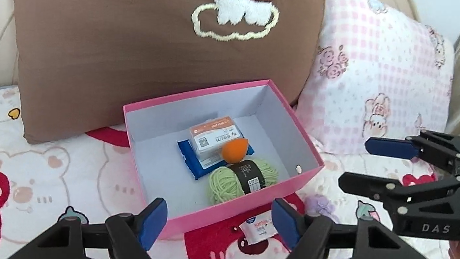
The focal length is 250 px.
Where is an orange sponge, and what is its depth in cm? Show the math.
Location: (234, 151)
Endpoints: (221, 154), (248, 148)
Size in the image = sqrt((248 - 221)^2 + (154 - 148)^2) = 28 px
Actual size: about 4.6 cm
Depth = focal length * actual size / size in the image = 250 * 4.6 / 28 = 41.1 cm
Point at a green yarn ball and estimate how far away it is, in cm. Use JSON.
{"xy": [224, 187], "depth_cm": 37.1}
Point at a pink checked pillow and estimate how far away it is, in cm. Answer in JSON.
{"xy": [379, 73], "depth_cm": 46.9}
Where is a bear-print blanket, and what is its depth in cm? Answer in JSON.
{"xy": [17, 172], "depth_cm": 36.8}
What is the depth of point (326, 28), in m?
0.44
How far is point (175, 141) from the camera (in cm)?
47.6
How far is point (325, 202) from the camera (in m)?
0.43
